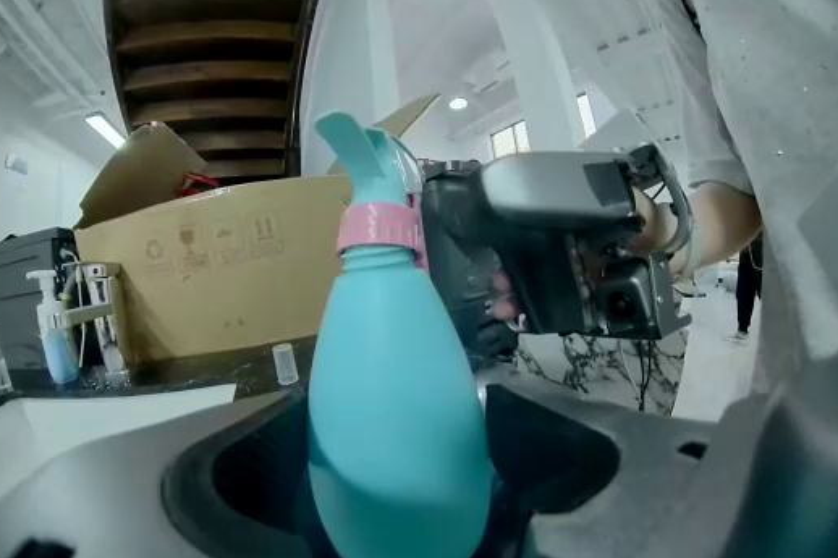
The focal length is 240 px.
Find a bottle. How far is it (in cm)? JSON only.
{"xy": [398, 465], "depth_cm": 5.8}
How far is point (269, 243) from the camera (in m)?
0.36
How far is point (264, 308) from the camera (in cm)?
37.5
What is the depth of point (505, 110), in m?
2.65
